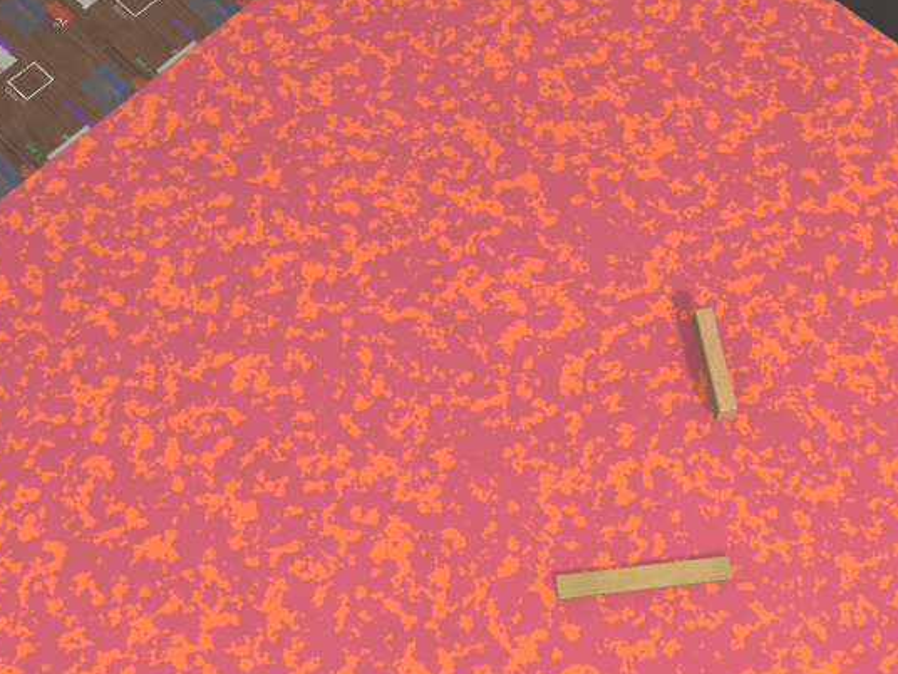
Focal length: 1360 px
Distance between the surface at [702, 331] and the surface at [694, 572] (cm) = 13
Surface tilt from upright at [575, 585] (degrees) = 90
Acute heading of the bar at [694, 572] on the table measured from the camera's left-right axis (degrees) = 5
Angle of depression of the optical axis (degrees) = 66
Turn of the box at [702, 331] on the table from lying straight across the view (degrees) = 82
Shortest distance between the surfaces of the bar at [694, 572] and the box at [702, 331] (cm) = 8
